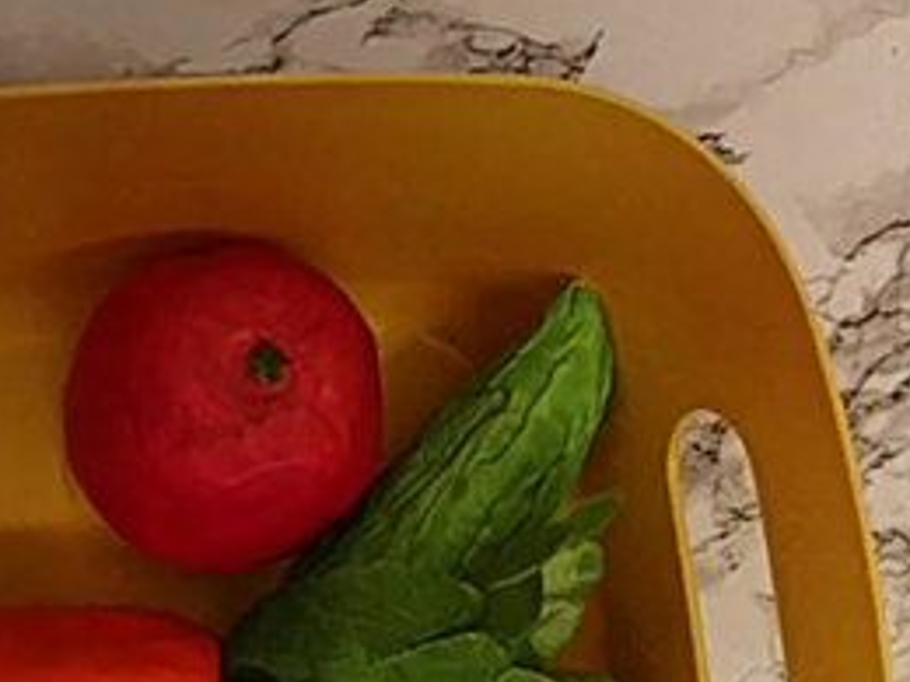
the colourful plastic toy food depth from viewpoint ... 23.3cm.
the colourful plastic toy food_width ... 6.8cm.
the colourful plastic toy food located at (222, 407) distance from the yellow plastic basket located at (40, 138) ... 6.6cm.
the yellow plastic basket range from camera ... 20.9cm.
